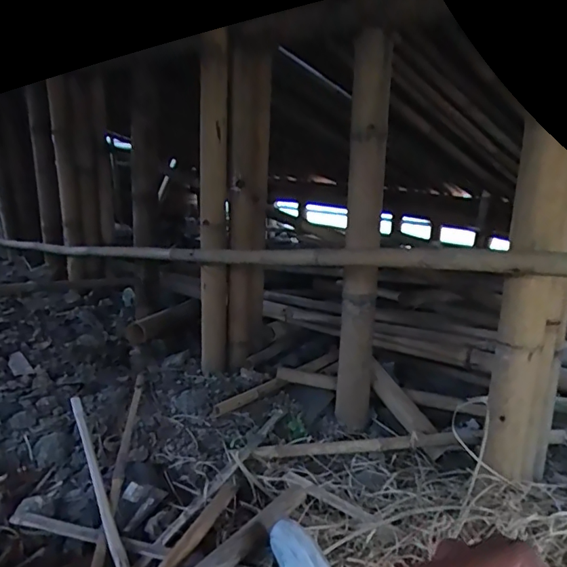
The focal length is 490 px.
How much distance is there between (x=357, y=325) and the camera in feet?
4.485

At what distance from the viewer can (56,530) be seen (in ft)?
3.213

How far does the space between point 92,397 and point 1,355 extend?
49.2 cm

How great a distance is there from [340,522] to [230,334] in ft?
2.582

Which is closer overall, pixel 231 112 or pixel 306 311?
pixel 231 112

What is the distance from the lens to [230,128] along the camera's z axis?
4.578 ft

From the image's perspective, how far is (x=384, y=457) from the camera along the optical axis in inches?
50.26

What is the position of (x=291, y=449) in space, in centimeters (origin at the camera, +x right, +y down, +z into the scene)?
(2.1, 44.2, 130.9)

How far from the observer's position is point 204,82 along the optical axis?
1.292 m

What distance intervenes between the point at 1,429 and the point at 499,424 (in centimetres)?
119.8

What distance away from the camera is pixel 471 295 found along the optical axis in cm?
193.6

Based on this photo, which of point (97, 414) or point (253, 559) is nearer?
point (253, 559)

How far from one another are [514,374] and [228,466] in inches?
27.61

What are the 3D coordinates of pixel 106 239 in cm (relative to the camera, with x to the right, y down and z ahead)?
(-98.0, -24.2, 271.3)

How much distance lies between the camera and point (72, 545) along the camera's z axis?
94.6 centimetres

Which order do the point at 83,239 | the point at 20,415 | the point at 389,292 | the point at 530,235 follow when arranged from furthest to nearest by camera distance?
the point at 83,239
the point at 389,292
the point at 20,415
the point at 530,235

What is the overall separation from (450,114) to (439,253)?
1.088 metres

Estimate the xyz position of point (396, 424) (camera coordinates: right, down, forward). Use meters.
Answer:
(0.353, 0.440, 1.534)

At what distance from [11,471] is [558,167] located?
1.302 m

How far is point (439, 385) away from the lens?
1.781 metres

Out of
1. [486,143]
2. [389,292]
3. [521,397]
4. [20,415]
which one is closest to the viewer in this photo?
[521,397]

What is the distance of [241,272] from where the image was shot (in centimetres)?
160.2

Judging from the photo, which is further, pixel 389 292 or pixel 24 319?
pixel 24 319
